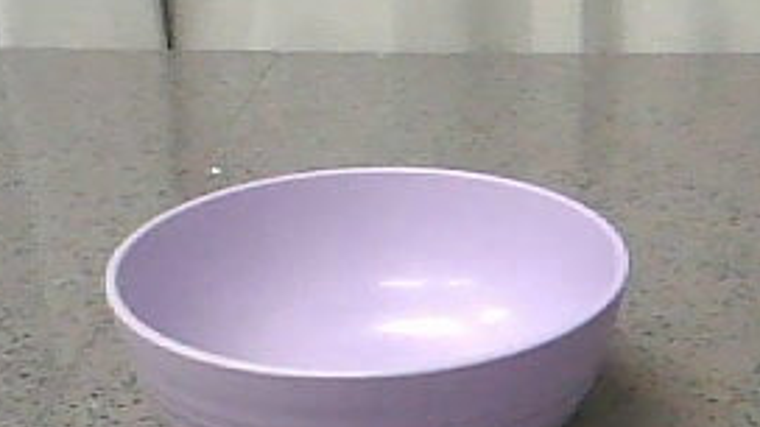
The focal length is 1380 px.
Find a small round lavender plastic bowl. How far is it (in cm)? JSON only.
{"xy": [328, 322], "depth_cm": 40.7}
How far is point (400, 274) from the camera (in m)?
0.42
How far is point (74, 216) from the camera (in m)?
0.55
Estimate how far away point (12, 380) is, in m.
0.42
